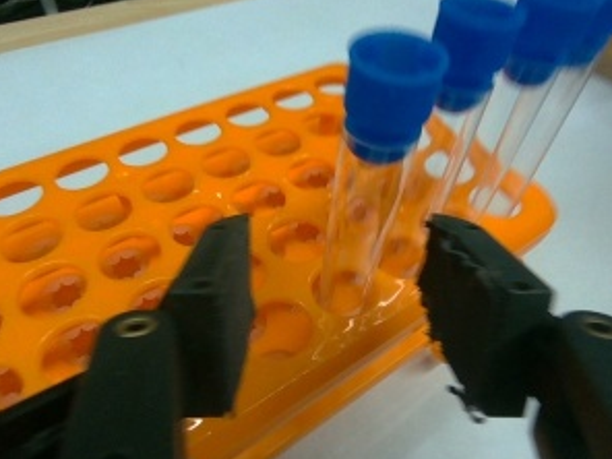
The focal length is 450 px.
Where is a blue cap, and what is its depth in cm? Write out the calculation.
Position in the image: (395, 60)
Endpoints: (345, 92), (433, 102)
Size in pixels = √((433 - 345)² + (102 - 92)²) = 89 px
Real size ≈ 1.4 cm
Depth = focal length · real size / size in pixels = 450 · 1.4 / 89 = 7.1 cm
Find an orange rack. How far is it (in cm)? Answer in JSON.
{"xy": [9, 259], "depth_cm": 13.3}
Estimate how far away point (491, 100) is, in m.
0.108
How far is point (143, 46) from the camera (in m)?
0.317
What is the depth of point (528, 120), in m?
0.111
